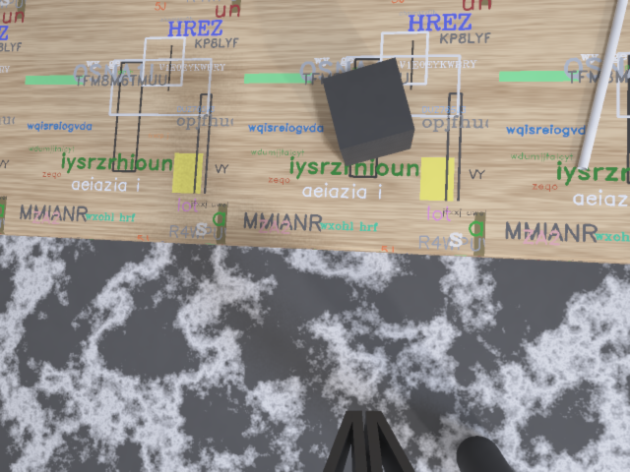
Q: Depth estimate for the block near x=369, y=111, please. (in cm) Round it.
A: About 33 cm
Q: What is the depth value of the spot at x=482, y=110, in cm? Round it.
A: About 37 cm
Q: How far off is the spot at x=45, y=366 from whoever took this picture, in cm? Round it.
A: About 112 cm
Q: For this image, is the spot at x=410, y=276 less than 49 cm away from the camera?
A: No
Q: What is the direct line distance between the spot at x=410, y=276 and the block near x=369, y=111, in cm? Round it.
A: About 73 cm
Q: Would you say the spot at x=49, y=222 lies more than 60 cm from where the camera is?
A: No
